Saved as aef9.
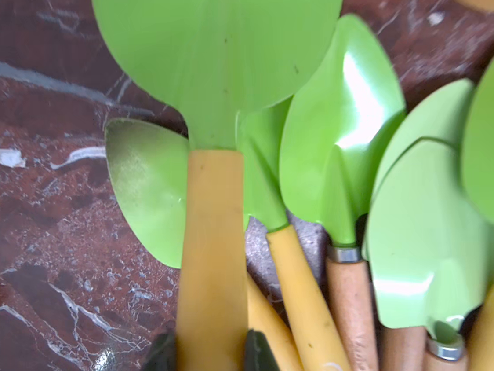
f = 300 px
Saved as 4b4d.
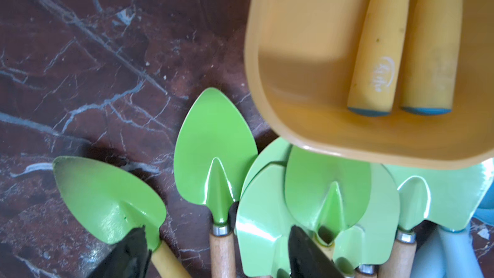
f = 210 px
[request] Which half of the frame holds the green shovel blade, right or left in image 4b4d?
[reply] Left.
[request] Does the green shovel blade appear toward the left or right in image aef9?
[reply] Right.
